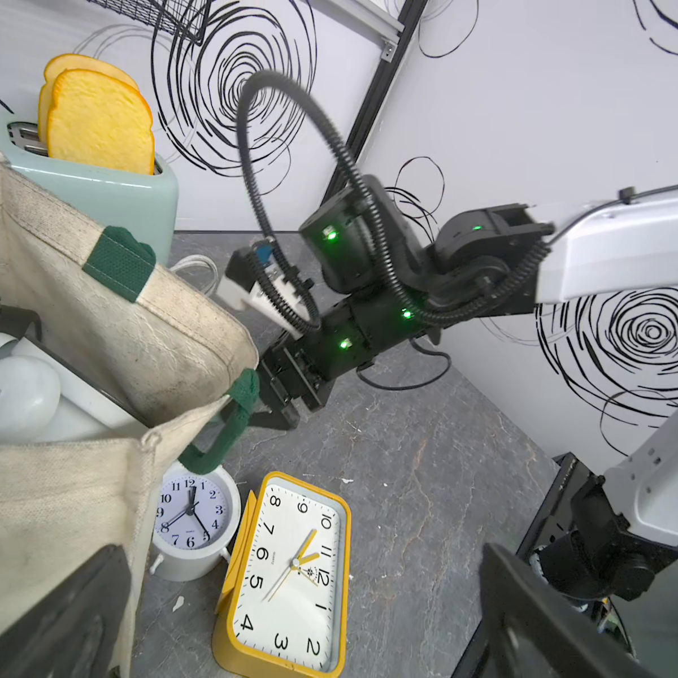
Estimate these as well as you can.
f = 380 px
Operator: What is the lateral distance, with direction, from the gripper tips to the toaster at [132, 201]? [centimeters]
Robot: 19.8cm to the left
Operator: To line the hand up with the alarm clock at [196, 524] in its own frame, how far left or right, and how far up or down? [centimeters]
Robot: 9.3cm to the left, 19.1cm down
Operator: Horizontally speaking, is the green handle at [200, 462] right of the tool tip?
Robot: no
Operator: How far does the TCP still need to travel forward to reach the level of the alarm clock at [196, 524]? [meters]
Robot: 0.164m
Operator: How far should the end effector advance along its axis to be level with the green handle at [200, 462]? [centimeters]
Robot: 14.7cm
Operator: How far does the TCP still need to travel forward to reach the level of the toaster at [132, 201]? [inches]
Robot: 15.7in
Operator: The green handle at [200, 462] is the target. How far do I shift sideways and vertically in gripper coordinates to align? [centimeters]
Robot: 7.5cm to the left, 11.0cm down
